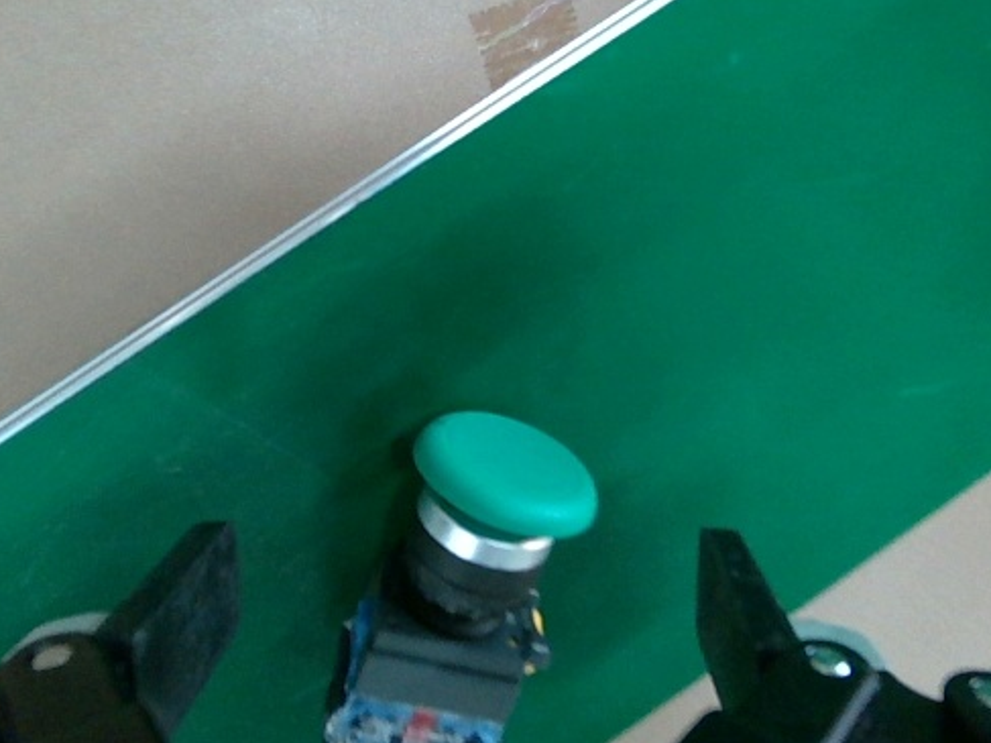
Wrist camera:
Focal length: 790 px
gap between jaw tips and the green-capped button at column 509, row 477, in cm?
2.3 centimeters
